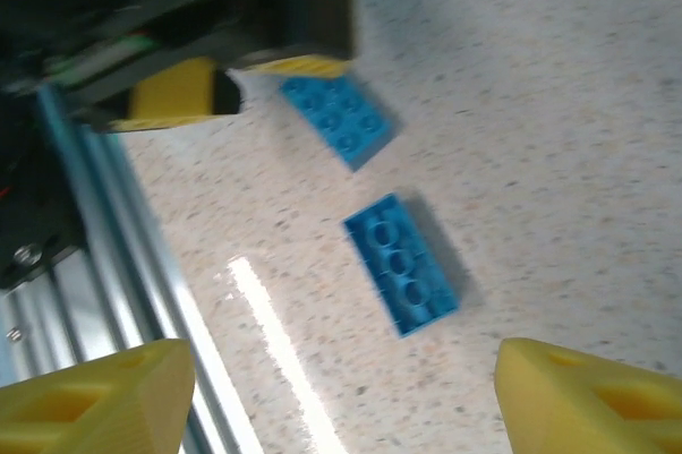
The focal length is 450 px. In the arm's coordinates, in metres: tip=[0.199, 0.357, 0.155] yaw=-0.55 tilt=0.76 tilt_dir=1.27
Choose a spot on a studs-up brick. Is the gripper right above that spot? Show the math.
Studs-up brick: at (338, 118)
Spot straight below the gripper: (403, 338)
Offset right in the image ≈ -0.029 m
Offset up in the image ≈ 0.115 m
Image right, in the arm's axes = (cos(yaw), sin(yaw)) = (cos(-0.55), sin(-0.55)) = (0.853, -0.523)
Image up, in the arm's axes = (-sin(yaw), cos(yaw)) = (0.523, 0.853)
Move = offset right · image right + offset up · image up = -0.029 · (0.853, -0.523) + 0.115 · (0.523, 0.853) = (0.035, 0.113) m
New position = tip + move = (0.199, 0.357) + (0.035, 0.113) = (0.234, 0.470) m
Distance to move = √(0.035² + 0.113²) = 0.118 m
Lined up (within 0.02 m)? 0.118 ≥ 0.02, so no
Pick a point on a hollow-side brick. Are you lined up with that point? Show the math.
Hollow-side brick: at (401, 262)
Spot straight below the gripper: (403, 338)
Offset right in the image ≈ 0.002 m
Offset up in the image ≈ 0.035 m
Image right, in the arm's axes = (cos(yaw), sin(yaw)) = (cos(-0.55), sin(-0.55)) = (0.853, -0.523)
Image up, in the arm's axes = (-sin(yaw), cos(yaw)) = (0.523, 0.853)
Move = offset right · image right + offset up · image up = 0.002 · (0.853, -0.523) + 0.035 · (0.523, 0.853) = (0.020, 0.029) m
New position = tip + move = (0.199, 0.357) + (0.020, 0.029) = (0.219, 0.386) m
Distance to move = √(0.020² + 0.029²) = 0.035 m
Lined up (within 0.02 m)? 0.035 ≥ 0.02, so no
